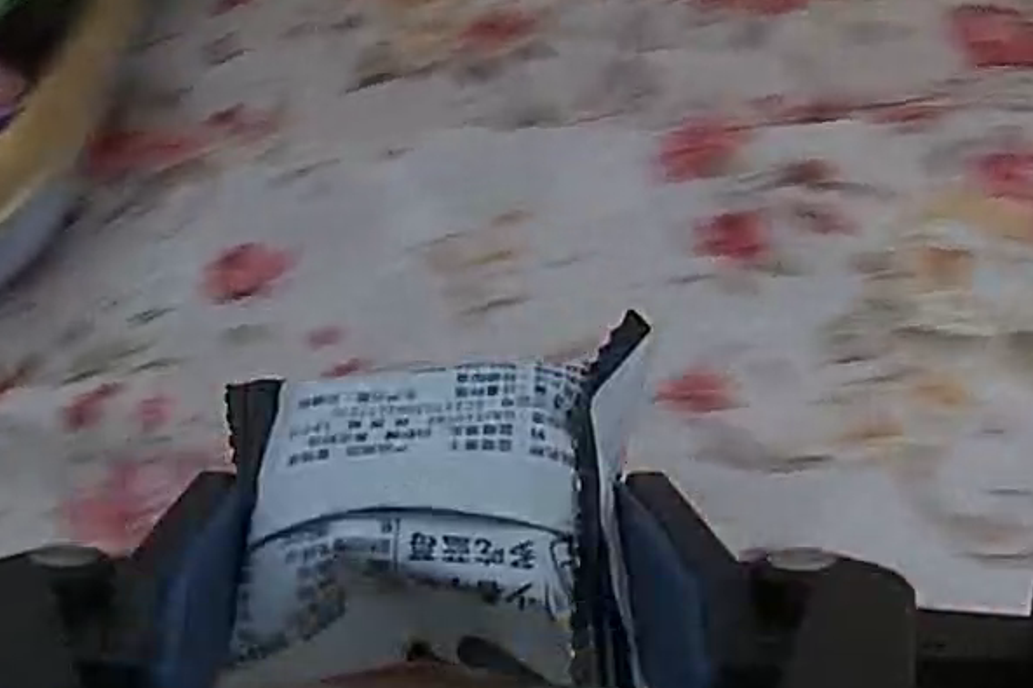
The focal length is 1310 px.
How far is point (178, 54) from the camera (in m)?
0.295
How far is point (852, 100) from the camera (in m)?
0.249
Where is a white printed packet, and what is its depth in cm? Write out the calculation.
Pixel: (427, 516)
Edge pixels: (253, 511), (614, 502)
Size in pixels = sqrt((614 - 253)^2 + (511 - 502)^2) = 361 px
Real size: about 3.5 cm
Distance from the camera = focal length * real size / size in pixels = 1310 * 3.5 / 361 = 12.7 cm
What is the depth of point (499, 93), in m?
0.268
